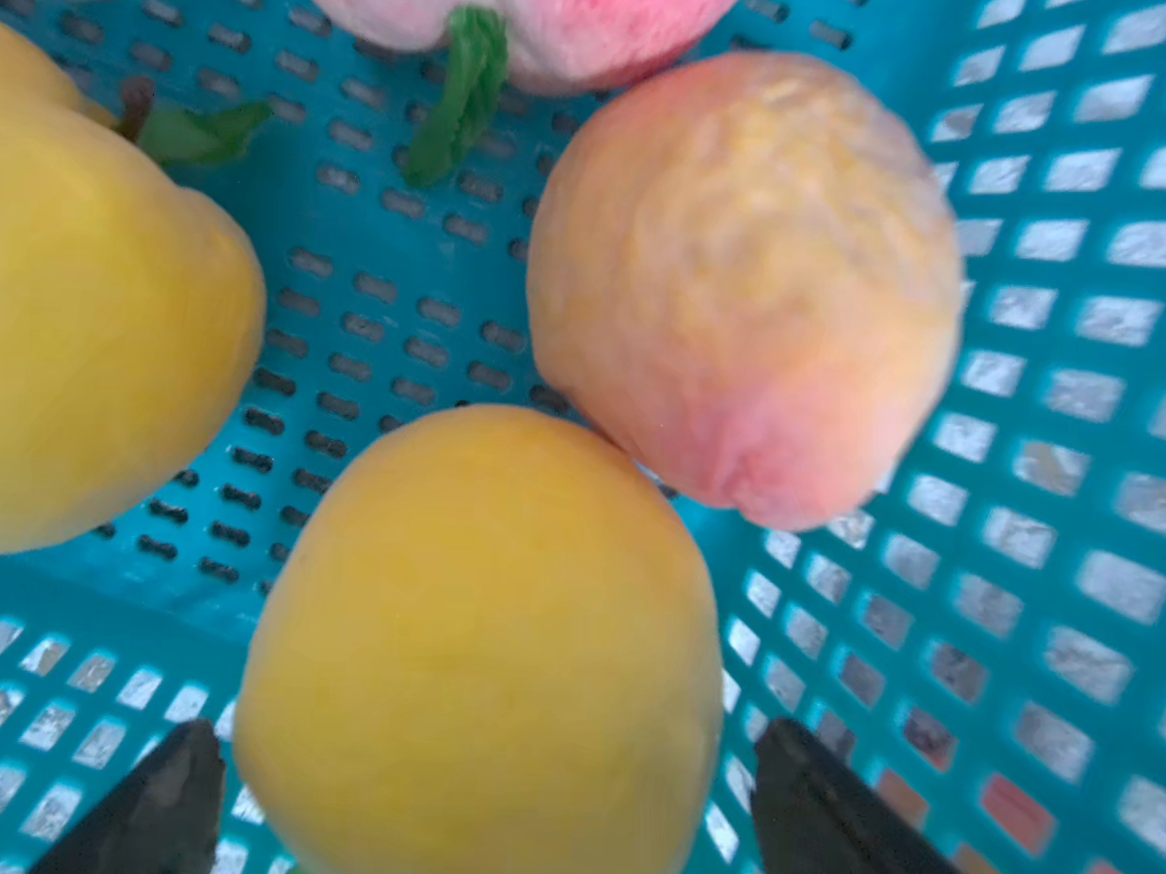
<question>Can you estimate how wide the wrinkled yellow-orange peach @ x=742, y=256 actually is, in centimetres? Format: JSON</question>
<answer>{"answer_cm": 6.3}</answer>
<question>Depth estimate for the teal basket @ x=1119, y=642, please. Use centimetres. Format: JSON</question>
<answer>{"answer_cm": 8.1}</answer>
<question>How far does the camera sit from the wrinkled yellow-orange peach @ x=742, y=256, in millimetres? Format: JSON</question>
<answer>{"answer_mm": 85}</answer>
